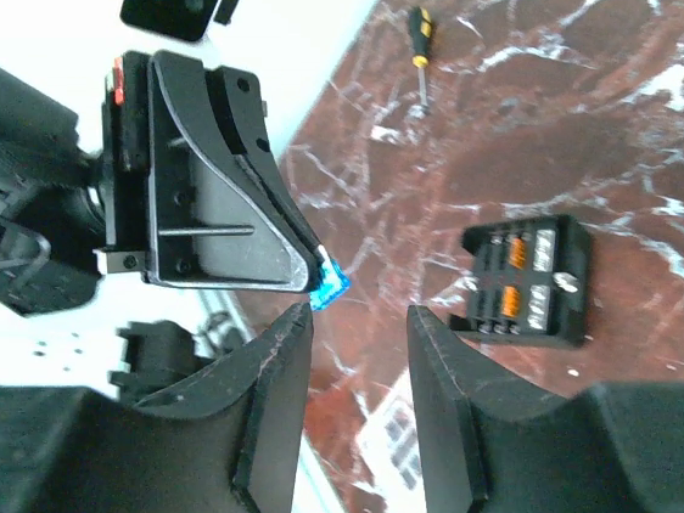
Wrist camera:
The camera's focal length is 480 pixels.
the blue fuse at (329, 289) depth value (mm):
173
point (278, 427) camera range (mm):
95
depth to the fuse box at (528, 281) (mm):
315
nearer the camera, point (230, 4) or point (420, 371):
point (420, 371)
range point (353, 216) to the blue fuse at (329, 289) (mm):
364
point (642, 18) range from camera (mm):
350
